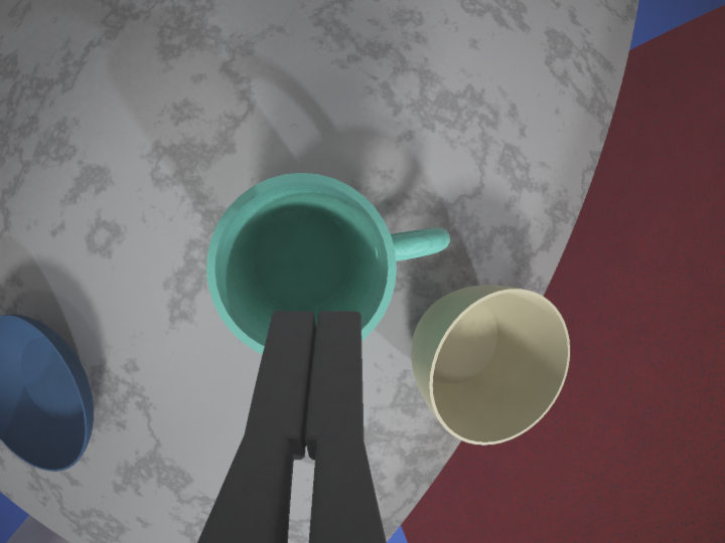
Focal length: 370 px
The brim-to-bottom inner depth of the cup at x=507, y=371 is 2.5 in.
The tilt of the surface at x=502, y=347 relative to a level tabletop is 67°.
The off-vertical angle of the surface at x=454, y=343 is 90°.
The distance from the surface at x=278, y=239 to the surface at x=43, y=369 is 8.1 in.
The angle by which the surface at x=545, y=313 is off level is 88°.
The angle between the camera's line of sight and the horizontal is 80°.
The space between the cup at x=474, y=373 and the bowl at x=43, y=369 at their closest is 7.8 in.
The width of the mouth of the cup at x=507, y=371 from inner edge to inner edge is 3.2 in.
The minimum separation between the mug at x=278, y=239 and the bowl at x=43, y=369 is 4.9 in.
